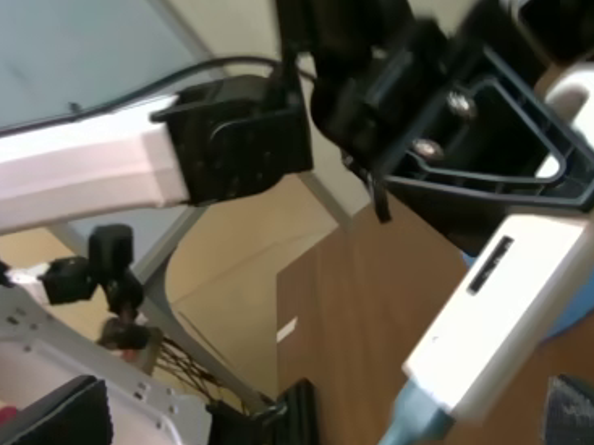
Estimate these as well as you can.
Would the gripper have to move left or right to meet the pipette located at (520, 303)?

right

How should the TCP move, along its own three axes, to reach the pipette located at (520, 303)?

right by 64 mm, down by 35 mm and forward by 70 mm

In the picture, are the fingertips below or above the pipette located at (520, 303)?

below

